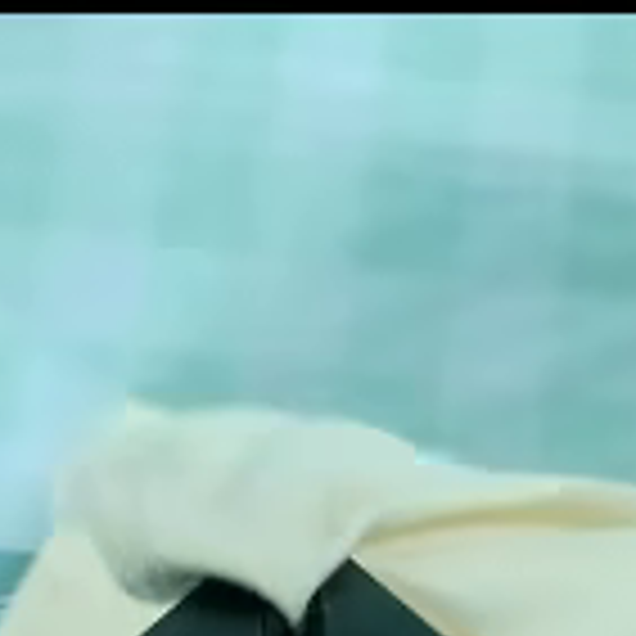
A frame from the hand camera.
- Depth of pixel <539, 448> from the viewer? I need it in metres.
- 0.407 metres
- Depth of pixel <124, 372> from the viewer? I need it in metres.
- 0.402 metres
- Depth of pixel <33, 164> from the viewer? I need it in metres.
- 0.414 metres
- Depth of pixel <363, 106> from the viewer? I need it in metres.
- 0.429 metres
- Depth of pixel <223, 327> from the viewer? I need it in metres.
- 0.408 metres
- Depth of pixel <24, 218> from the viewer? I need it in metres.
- 0.410 metres
